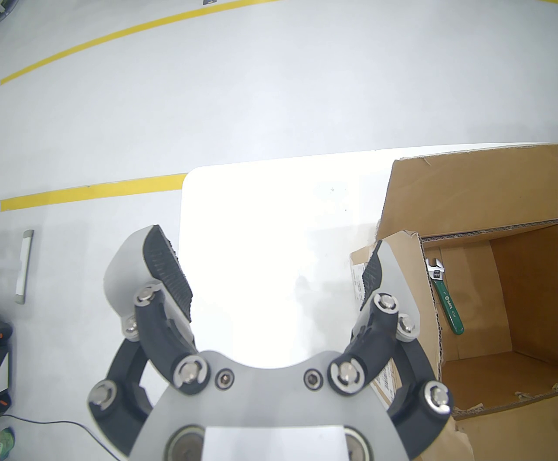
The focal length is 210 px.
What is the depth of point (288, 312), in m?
0.436
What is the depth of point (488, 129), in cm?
109.9
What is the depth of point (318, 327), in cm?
42.4
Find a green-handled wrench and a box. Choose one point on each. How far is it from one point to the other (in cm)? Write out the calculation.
Green-handled wrench: pixel (437, 271), depth ≈ 40.2 cm
Box: pixel (483, 211), depth ≈ 24.9 cm
Gap across the image ≈ 11.9 cm
Depth gap = 40.2 - 24.9 = 15.3 cm
Straight-line distance = sqrt(gap across the image^2 + depth gap^2) = sqrt(11.9^2 + 15.3^2) = 19.4 cm
